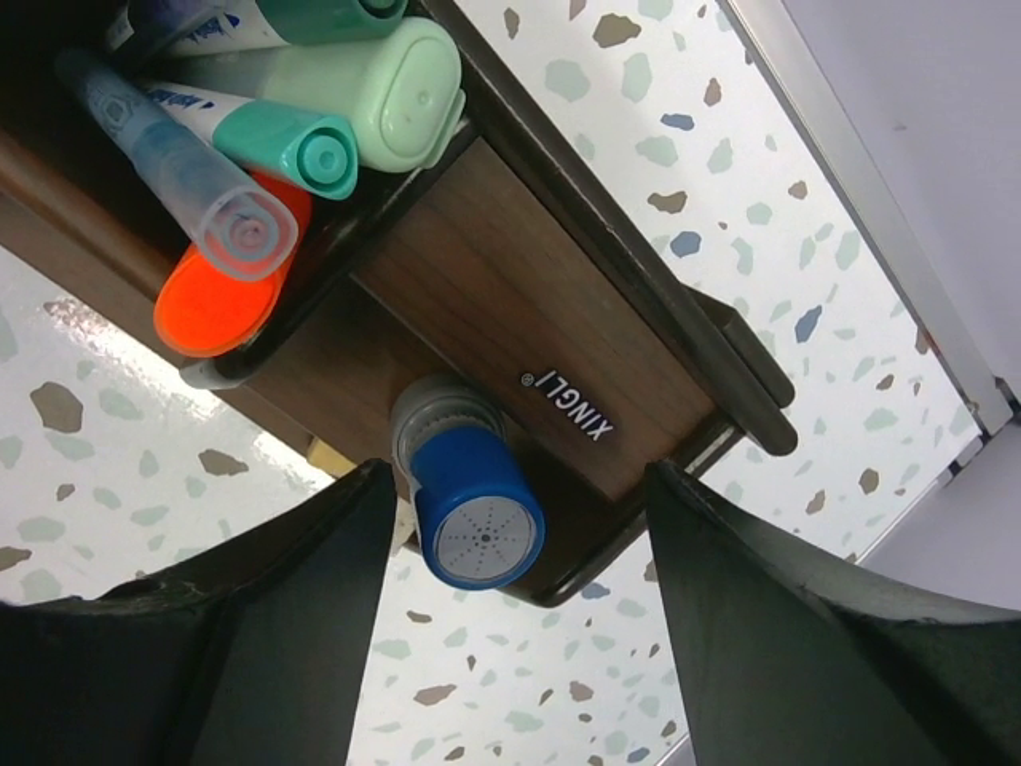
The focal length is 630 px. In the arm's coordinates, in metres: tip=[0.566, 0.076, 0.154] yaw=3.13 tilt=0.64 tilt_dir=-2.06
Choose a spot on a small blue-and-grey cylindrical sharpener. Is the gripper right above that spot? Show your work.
Small blue-and-grey cylindrical sharpener: pixel (476, 509)
Spot straight below the gripper: (517, 468)
Offset right in the picture ≈ -0.014 m
Offset up in the picture ≈ -0.001 m
Picture right, in the arm's axes = (cos(yaw), sin(yaw)) = (cos(3.13), sin(3.13)) = (-1.000, 0.012)
Picture up, in the arm's axes = (-sin(yaw), cos(yaw)) = (-0.012, -1.000)
Move = offset right × picture right + offset up × picture up = -0.014 × (-1.000, 0.012) + (-0.001) × (-0.012, -1.000) = (0.014, 0.001) m
Goal = tip + move = (0.566, 0.076) + (0.014, 0.001) = (0.580, 0.077) m
Distance to move = √(0.014² + 0.001²) = 0.014 m
Lined up (within 0.02 m)? 0.014 < 0.02, so yes
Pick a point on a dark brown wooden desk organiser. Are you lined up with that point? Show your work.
Dark brown wooden desk organiser: pixel (495, 267)
Spot straight below the gripper: (517, 468)
Offset right in the picture ≈ -0.005 m
Offset up in the picture ≈ 0.047 m
Picture right, in the arm's axes = (cos(yaw), sin(yaw)) = (cos(3.13), sin(3.13)) = (-1.000, 0.012)
Picture up, in the arm's axes = (-sin(yaw), cos(yaw)) = (-0.012, -1.000)
Move = offset right × picture right + offset up × picture up = -0.005 × (-1.000, 0.012) + 0.047 × (-0.012, -1.000) = (0.004, -0.047) m
Goal = tip + move = (0.566, 0.076) + (0.004, -0.047) = (0.570, 0.029) m
Distance to move = √(0.004² + (-0.047)²) = 0.047 m
Lined up (within 0.02 m)? 0.047 ≥ 0.02, so no
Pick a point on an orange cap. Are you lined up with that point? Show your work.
Orange cap: pixel (208, 311)
Spot straight below the gripper: (517, 468)
Offset right in the picture ≈ -0.060 m
Offset up in the picture ≈ 0.043 m
Picture right, in the arm's axes = (cos(yaw), sin(yaw)) = (cos(3.13), sin(3.13)) = (-1.000, 0.012)
Picture up, in the arm's axes = (-sin(yaw), cos(yaw)) = (-0.012, -1.000)
Move = offset right × picture right + offset up × picture up = -0.060 × (-1.000, 0.012) + 0.043 × (-0.012, -1.000) = (0.059, -0.044) m
Goal = tip + move = (0.566, 0.076) + (0.059, -0.044) = (0.625, 0.032) m
Distance to move = √(0.059² + (-0.044)²) = 0.074 m
Lined up (within 0.02 m)? 0.074 ≥ 0.02, so no
